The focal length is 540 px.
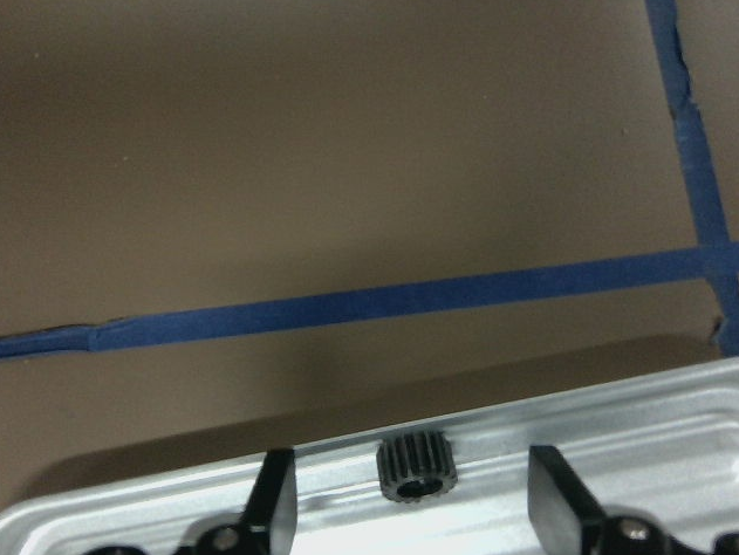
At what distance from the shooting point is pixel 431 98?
7.30 inches

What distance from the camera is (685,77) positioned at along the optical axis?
182 mm

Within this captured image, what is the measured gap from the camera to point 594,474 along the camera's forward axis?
0.163 meters

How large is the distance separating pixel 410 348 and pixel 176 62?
12.9 centimetres

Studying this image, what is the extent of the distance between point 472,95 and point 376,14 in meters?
0.045

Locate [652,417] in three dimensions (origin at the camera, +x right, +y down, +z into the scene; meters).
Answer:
(0.085, 0.042, 0.164)

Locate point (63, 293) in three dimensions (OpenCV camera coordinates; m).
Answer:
(-0.102, 0.005, 0.182)

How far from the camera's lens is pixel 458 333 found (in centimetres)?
17.3

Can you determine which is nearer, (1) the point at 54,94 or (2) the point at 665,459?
(2) the point at 665,459

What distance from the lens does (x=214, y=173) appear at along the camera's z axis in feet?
0.608

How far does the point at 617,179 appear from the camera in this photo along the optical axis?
17.8cm

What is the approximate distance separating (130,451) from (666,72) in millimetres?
216

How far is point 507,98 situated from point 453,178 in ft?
0.110

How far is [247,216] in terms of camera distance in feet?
0.599

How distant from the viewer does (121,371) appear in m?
0.177

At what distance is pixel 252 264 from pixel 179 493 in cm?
7.5

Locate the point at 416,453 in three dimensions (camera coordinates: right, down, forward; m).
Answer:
(0.013, 0.048, 0.149)

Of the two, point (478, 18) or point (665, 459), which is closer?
point (665, 459)

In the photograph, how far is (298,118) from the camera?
0.613 feet

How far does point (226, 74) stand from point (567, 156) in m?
0.120
